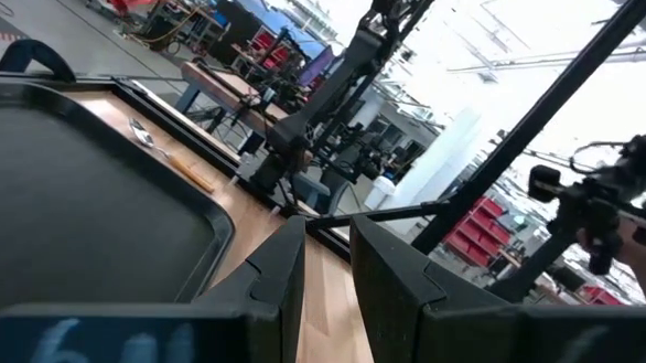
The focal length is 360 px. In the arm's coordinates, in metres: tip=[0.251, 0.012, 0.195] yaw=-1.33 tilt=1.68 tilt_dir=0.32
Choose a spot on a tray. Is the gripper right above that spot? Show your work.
Tray: pixel (79, 224)
Going straight down, the gripper lands: below the image
Offset right in the image ≈ -0.136 m
Offset up in the image ≈ 0.234 m
Image right, in the arm's axes = (cos(yaw), sin(yaw)) = (cos(-1.33), sin(-1.33)) = (0.238, -0.971)
Image up, in the arm's axes = (-sin(yaw), cos(yaw)) = (0.971, 0.238)
Move = offset right × image right + offset up × image up = -0.136 × (0.238, -0.971) + 0.234 × (0.971, 0.238) = (0.195, 0.188) m
New position = tip + move = (0.251, 0.012) + (0.195, 0.188) = (0.446, 0.200) m
Length of the move = √(0.195² + 0.188²) = 0.271 m
Lined up (within 0.02 m)? 0.271 ≥ 0.02, so no
